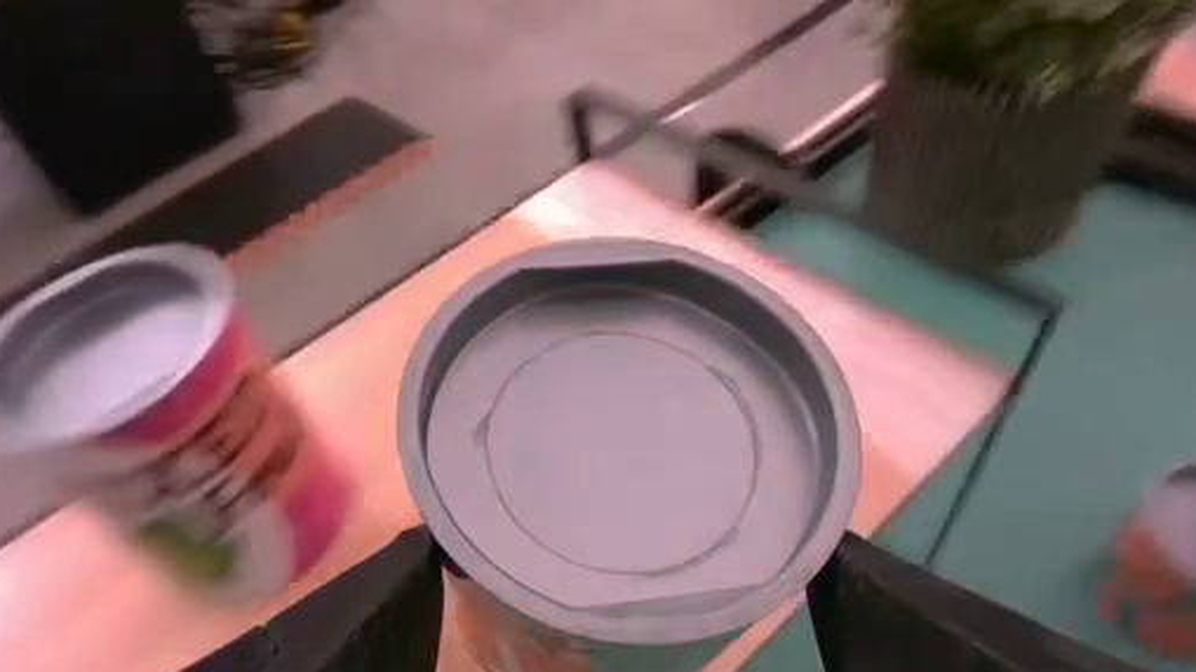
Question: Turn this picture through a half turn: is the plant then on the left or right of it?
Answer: left

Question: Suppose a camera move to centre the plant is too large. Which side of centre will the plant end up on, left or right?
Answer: left

